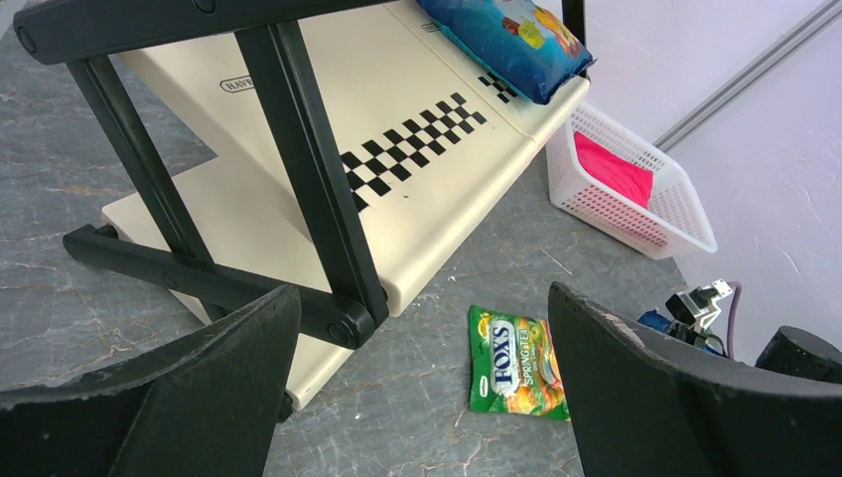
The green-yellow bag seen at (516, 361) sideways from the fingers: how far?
The lateral move that lines the hand up with the green-yellow bag seen at (516, 361) is 11.0 centimetres to the right.
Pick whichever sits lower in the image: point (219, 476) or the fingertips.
Point (219, 476) is lower in the image.
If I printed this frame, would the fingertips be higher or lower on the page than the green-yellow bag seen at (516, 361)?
In the frame, the fingertips appear higher than the green-yellow bag seen at (516, 361).
